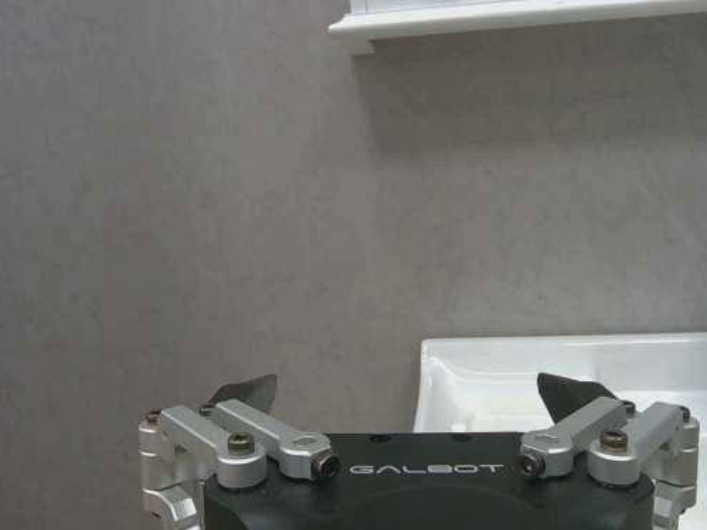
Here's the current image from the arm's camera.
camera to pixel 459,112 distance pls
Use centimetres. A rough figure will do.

That's 67 centimetres.

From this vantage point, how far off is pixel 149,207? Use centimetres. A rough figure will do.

It's 77 centimetres away.

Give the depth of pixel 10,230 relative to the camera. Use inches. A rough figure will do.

Somewhere near 32 inches.

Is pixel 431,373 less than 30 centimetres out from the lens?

No

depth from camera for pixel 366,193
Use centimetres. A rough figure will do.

Maybe 71 centimetres.

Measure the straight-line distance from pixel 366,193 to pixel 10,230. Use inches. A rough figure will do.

Best guess: 20 inches.

